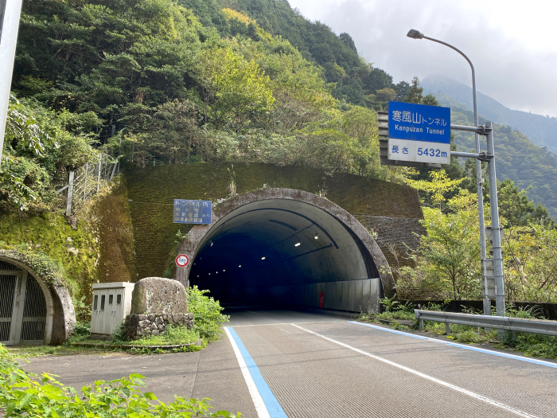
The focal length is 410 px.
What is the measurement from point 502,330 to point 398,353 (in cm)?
320

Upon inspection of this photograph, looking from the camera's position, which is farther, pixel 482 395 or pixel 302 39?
pixel 302 39

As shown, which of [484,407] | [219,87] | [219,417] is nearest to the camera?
[219,417]

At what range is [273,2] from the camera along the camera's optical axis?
69.4 meters

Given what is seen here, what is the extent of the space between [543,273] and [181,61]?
2533 cm

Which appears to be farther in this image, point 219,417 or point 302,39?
point 302,39

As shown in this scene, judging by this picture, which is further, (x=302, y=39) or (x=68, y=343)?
(x=302, y=39)

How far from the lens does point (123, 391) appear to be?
336 cm

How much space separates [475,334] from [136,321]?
835cm

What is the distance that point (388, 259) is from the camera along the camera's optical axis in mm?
20344

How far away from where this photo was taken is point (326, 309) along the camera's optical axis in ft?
75.0

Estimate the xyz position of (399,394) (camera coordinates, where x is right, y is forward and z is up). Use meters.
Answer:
(1.46, 4.97, -2.25)

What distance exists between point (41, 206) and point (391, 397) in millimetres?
12745

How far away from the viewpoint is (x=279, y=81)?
34125 mm

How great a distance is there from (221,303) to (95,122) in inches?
933

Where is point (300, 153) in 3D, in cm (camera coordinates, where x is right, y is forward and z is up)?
(130, 2439, 332)

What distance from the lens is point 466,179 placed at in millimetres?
36375

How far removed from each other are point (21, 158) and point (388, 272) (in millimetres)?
14088

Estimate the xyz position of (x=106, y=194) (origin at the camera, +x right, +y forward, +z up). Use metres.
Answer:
(-7.40, 17.59, 0.62)

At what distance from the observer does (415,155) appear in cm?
1197

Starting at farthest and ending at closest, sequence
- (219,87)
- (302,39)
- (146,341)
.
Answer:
(302,39) → (219,87) → (146,341)

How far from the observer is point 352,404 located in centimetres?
464

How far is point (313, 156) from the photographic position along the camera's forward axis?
24656 millimetres
